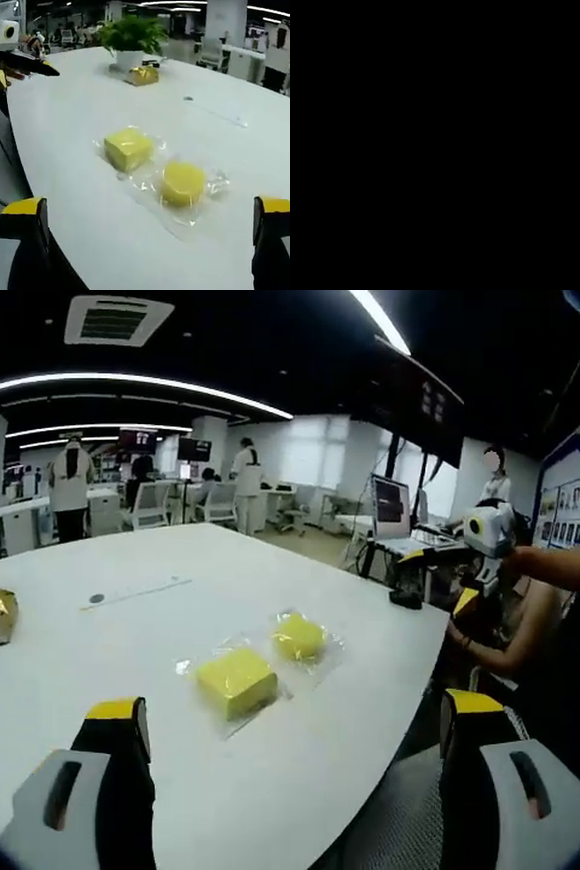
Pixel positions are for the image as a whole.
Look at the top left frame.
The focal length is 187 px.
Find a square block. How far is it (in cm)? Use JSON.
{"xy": [127, 148], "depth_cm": 36.2}
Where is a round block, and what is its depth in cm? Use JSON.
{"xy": [183, 181], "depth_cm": 29.5}
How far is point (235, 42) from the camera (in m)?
4.755
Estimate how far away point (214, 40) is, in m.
3.086
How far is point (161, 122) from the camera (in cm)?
54.1
